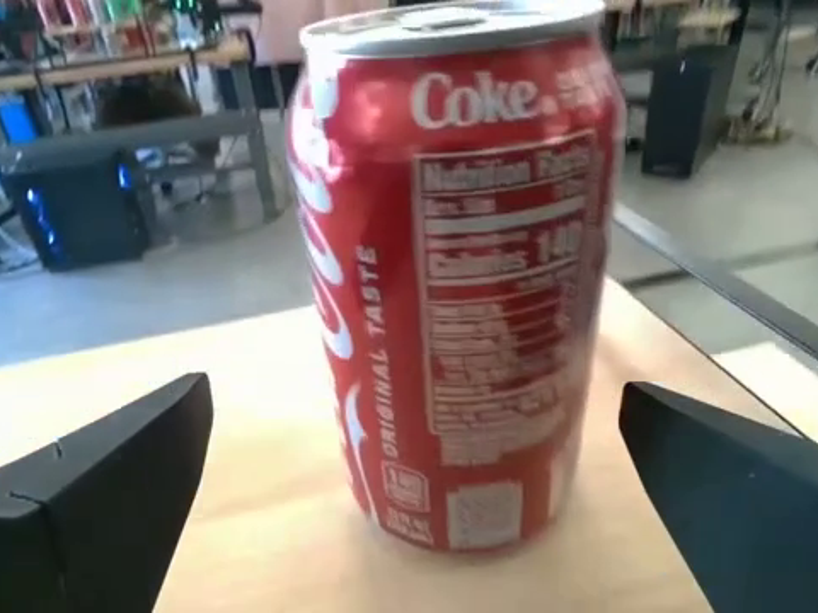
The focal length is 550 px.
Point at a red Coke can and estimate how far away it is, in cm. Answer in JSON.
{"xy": [455, 271], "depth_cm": 9.8}
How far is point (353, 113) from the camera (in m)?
0.09
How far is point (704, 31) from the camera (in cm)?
286.7
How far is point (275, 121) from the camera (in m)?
3.46
